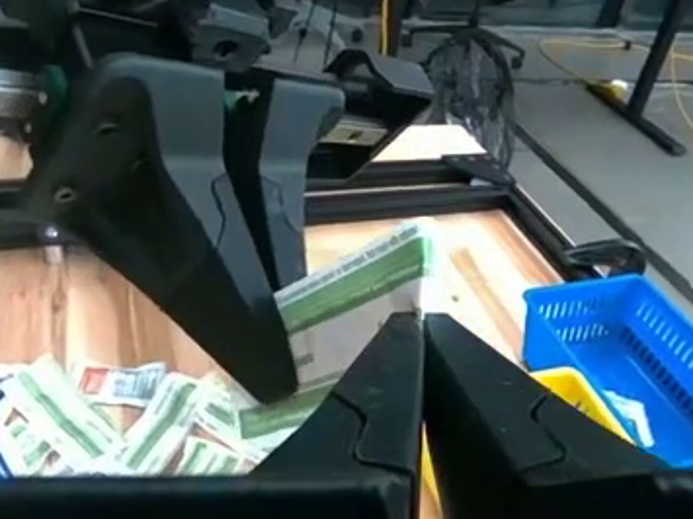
The approach depth from the fingertips to the blue bin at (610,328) is about fourteen inches.
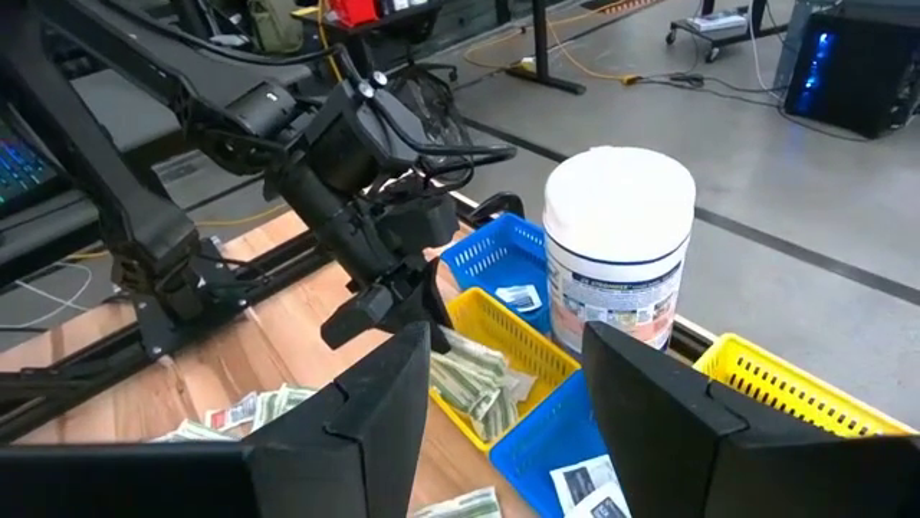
The approach depth from the fingertips to the yellow bin at (483,321) is about fourteen inches.
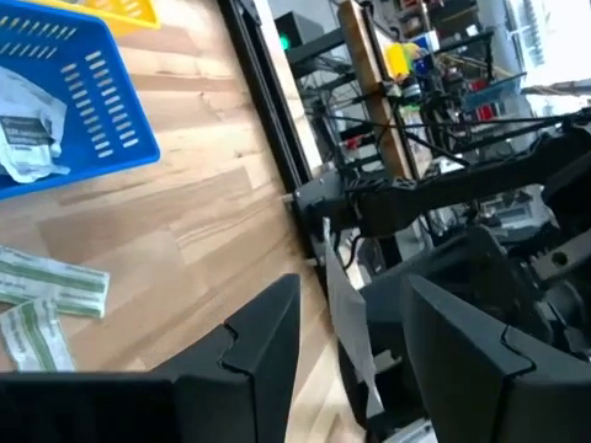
The approach depth from the fingertips to the blue bin at (51,43) is about nine inches.
